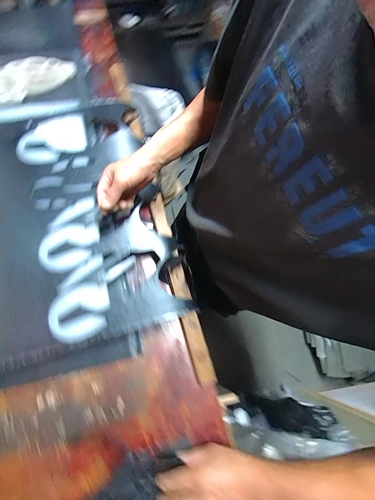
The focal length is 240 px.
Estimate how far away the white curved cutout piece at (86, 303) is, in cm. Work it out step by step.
Endpoints: (48, 309), (108, 309)
Real size ≈ 11.7 cm
Size in the image = 108 − 48 = 60 px
Depth = focal length × real size ÷ size in the image = 240 × 11.7 ÷ 60 = 46.8 cm
